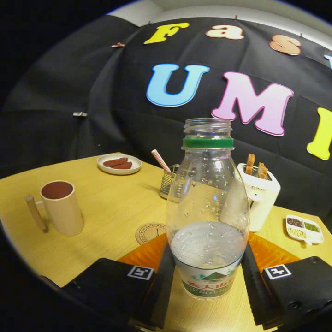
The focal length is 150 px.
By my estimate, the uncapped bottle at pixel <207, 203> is 8.5cm from the camera.
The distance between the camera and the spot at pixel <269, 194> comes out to 28.3cm.
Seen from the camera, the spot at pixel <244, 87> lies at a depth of 53.8cm.
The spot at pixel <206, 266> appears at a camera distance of 8.2cm.
